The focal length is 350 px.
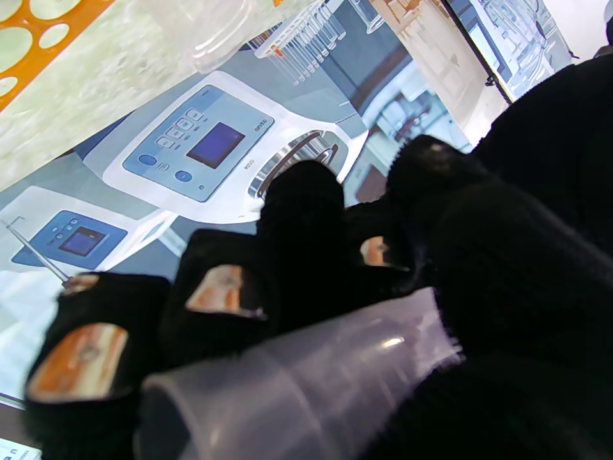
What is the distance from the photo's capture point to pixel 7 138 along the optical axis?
0.295m

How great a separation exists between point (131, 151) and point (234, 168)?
208 mm

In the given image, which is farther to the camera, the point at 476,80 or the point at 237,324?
the point at 476,80

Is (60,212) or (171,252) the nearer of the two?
(60,212)

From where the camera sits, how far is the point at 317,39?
111.1cm

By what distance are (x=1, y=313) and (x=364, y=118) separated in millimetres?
1030

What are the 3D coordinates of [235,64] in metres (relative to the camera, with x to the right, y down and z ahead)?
(-0.175, -0.408, 0.847)

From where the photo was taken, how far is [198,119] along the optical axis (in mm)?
725

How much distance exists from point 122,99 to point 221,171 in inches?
12.05

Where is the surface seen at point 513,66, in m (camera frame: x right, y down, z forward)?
(0.942, -0.750, 1.672)

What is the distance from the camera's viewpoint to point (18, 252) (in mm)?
471

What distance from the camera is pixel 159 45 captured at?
378mm

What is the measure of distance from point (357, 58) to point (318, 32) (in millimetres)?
151

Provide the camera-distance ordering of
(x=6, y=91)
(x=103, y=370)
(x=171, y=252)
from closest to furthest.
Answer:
1. (x=103, y=370)
2. (x=6, y=91)
3. (x=171, y=252)

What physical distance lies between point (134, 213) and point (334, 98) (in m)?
0.710

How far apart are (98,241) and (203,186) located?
222 mm

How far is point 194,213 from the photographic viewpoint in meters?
0.657

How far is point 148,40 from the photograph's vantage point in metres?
0.349

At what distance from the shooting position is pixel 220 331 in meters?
0.066

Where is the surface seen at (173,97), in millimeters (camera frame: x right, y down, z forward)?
(-278, -276, 705)

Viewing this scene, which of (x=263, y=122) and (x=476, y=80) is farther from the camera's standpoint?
(x=476, y=80)

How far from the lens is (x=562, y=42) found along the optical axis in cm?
248.5

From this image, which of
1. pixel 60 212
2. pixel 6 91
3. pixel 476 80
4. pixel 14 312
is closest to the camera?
pixel 6 91
